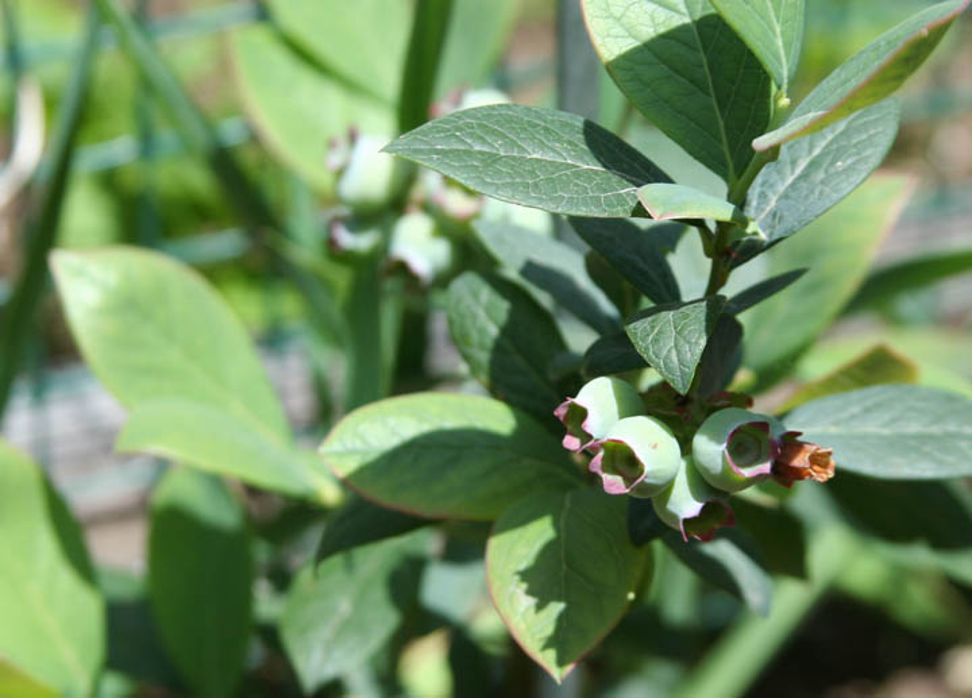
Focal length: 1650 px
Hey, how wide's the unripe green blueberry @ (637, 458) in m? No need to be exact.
The unripe green blueberry @ (637, 458) measures 0.01 m across.
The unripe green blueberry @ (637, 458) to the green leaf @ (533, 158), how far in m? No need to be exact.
Measured in 3D, the distance from the unripe green blueberry @ (637, 458) to the green leaf @ (533, 158) is 0.04 m.
